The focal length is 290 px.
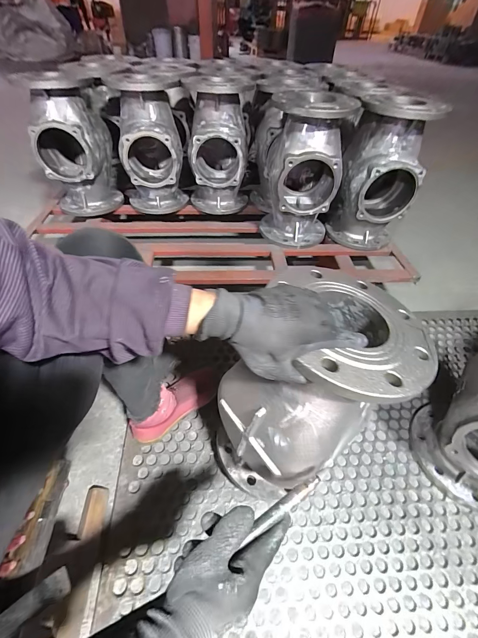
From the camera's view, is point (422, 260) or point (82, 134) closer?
point (82, 134)

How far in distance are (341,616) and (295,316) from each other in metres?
0.498

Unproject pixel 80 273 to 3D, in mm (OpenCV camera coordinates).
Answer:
(-138, -39, 253)

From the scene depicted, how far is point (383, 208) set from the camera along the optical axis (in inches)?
36.56

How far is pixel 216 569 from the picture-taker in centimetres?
26.5

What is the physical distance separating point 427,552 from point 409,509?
2.52 inches

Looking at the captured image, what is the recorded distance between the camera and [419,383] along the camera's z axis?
30.6cm

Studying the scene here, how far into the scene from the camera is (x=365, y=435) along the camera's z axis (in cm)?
64.7

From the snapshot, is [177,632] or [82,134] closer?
[177,632]

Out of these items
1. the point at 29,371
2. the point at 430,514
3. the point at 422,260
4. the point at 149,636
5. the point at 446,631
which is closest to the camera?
the point at 149,636

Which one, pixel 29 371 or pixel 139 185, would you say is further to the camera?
pixel 139 185

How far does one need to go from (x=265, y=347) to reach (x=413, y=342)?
0.195m

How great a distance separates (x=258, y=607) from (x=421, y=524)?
1.050 ft

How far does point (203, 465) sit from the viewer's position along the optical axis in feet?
1.937

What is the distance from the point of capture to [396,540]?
0.515m

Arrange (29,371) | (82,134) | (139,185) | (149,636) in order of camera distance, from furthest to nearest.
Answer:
1. (139,185)
2. (82,134)
3. (29,371)
4. (149,636)

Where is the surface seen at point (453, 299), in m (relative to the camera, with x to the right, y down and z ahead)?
(0.747, -0.069, 1.015)

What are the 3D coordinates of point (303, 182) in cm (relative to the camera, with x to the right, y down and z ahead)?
(21.8, -45.9, 98.2)

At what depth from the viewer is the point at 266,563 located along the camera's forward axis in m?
0.282

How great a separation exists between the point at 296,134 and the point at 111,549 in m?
0.955

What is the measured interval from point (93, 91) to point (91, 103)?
0.049m

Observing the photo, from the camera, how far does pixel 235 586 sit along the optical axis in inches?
10.20

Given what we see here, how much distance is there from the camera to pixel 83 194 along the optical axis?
1.026m
